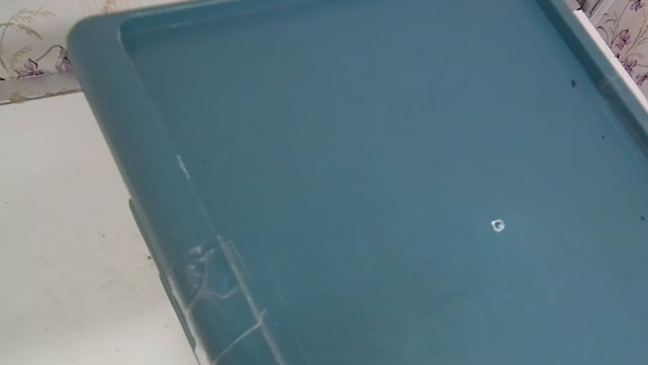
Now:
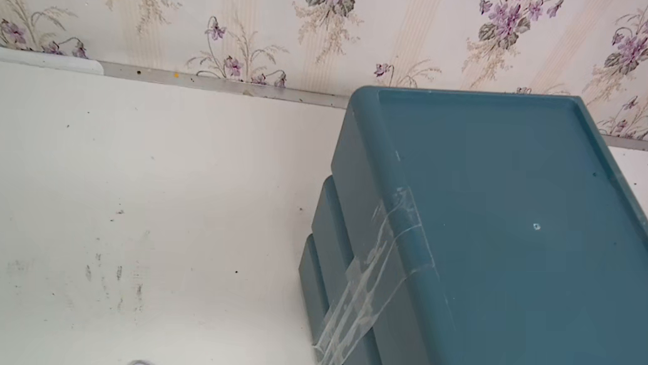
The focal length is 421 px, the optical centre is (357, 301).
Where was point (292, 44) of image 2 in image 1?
[51, 0]
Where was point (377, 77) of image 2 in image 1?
hidden
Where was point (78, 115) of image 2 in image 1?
out of view
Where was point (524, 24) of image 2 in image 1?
out of view
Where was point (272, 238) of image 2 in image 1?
[118, 319]
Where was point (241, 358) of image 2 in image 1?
out of view
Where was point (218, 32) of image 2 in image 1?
out of view
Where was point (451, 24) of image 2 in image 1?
out of view
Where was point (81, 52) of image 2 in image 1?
out of view
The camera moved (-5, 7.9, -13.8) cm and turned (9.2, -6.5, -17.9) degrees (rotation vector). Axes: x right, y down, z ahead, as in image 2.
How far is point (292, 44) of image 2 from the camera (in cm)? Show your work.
In image 1: (51, 0)
Lens distortion: small, but non-square pixels can throw off triangulation
Depth: about 53.5 cm
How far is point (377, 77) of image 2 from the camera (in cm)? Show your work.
In image 1: hidden, so can't triangulate
Depth: about 59.2 cm
